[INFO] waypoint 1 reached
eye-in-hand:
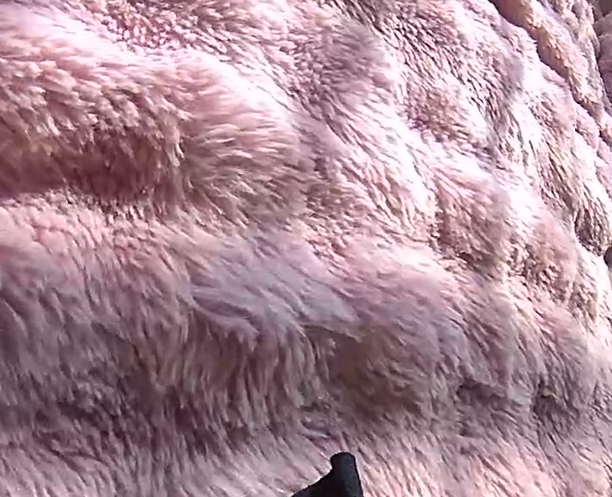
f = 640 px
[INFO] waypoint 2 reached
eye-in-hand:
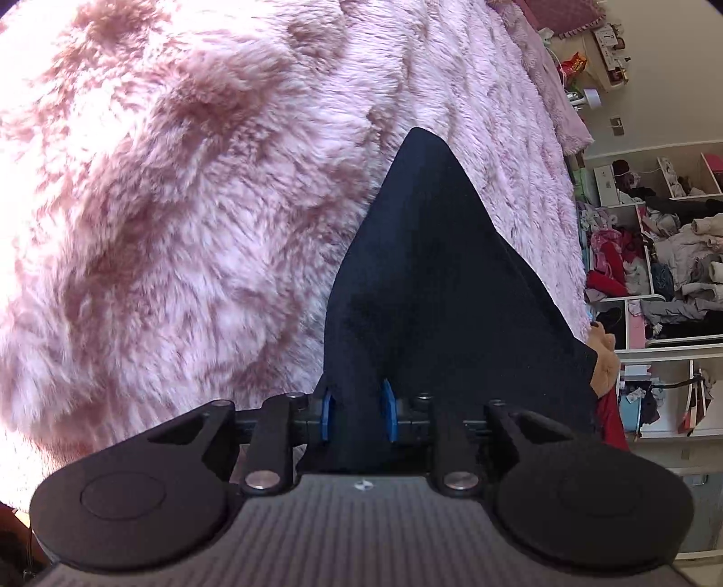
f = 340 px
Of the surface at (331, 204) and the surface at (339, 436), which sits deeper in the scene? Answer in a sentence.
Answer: Looking at the surface at (331, 204) and the surface at (339, 436), the one further back is the surface at (331, 204).
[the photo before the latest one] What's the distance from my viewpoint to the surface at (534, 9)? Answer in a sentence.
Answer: The distance from the camera to the surface at (534, 9) is 18.1 inches.
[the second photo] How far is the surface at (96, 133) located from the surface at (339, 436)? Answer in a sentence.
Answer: Measured point to point, the surface at (96, 133) and the surface at (339, 436) are 4.8 inches apart.
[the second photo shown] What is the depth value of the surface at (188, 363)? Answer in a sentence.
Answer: From the lens, the surface at (188, 363) is about 3.5 inches away.
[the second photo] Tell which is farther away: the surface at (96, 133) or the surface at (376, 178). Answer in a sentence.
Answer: Of the surface at (96, 133) and the surface at (376, 178), the one with the larger depth is the surface at (376, 178).
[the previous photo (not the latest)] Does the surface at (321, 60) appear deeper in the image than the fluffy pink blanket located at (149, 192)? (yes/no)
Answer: yes
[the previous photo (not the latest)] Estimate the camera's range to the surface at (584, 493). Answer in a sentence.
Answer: The image puts the surface at (584, 493) at a depth of 10.1 inches.
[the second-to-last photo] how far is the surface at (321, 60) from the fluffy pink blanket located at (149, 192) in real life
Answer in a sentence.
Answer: In the real scene, the fluffy pink blanket located at (149, 192) and the surface at (321, 60) are separated by 3.8 inches, point to point.
